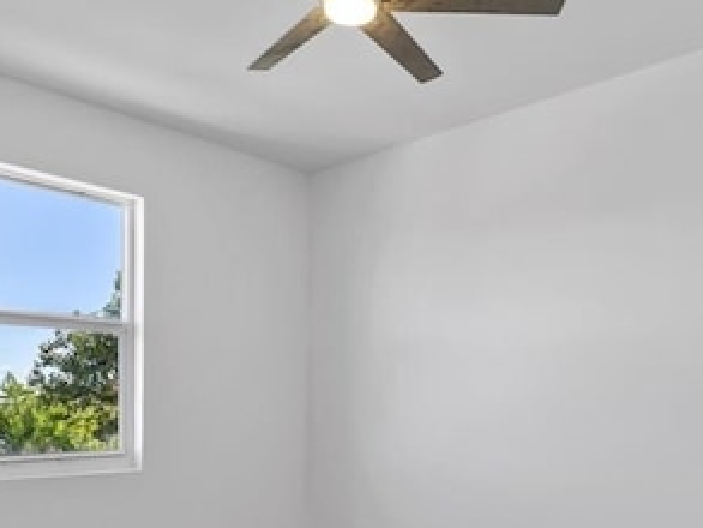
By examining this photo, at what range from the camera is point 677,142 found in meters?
3.11

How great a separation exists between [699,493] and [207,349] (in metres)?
2.60

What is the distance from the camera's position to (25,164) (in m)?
3.46

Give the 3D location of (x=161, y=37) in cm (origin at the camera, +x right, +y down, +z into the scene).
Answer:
(-75, -88, 305)

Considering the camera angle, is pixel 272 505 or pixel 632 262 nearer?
pixel 632 262

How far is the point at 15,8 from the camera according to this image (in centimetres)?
287

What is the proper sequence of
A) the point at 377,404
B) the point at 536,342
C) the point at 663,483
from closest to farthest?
the point at 663,483, the point at 536,342, the point at 377,404

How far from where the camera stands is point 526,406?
3424 millimetres

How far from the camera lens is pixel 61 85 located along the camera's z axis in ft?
11.5

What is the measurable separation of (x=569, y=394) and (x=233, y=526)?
2040mm

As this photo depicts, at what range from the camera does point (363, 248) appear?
4.36 m

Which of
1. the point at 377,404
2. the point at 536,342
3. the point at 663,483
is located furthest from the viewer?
the point at 377,404

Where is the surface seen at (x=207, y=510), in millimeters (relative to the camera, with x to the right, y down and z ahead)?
(-796, 1370, 3865)

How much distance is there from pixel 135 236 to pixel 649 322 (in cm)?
260

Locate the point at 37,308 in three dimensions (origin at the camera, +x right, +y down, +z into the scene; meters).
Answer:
(-1.51, 0.23, 3.51)

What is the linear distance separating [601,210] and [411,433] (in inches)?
60.9

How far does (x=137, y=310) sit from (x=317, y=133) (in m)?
1.36

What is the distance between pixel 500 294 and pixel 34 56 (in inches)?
93.0

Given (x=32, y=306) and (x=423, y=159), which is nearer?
(x=32, y=306)

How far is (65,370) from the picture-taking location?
141 inches

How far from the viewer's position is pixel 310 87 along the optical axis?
347cm

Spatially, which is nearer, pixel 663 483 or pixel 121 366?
pixel 663 483

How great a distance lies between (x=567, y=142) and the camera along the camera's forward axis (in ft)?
11.5
